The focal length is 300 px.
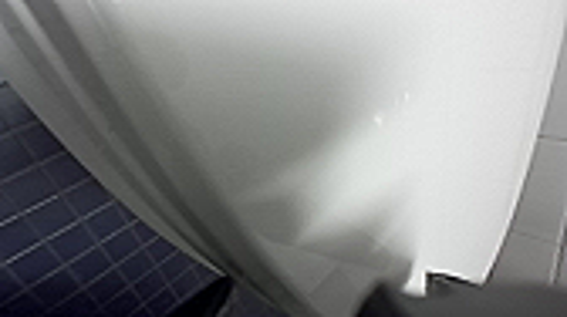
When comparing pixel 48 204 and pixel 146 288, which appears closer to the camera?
pixel 48 204

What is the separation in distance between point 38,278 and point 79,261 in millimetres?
53

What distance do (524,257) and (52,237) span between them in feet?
2.334

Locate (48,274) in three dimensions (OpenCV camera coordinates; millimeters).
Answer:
(-347, 162, 447)

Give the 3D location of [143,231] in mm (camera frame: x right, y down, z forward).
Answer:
(-243, 114, 534)

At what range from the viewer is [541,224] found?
412 millimetres

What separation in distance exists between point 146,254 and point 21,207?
0.204m

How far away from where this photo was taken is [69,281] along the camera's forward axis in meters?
0.467

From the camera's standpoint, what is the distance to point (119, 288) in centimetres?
52.2

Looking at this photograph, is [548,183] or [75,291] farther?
[75,291]

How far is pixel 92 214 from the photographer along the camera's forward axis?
47.4 cm

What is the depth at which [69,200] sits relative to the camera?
449mm

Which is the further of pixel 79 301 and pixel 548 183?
pixel 79 301

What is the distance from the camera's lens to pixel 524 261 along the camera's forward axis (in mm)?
457

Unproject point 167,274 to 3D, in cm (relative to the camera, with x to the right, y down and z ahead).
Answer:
(-21.8, 20.8, 58.0)

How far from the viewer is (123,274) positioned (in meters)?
0.522

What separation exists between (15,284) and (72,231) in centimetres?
9.7

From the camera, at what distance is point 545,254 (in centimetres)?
42.9

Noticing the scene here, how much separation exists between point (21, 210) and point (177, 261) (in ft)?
0.875

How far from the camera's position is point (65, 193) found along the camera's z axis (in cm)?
44.5

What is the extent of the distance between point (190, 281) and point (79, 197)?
0.911 feet
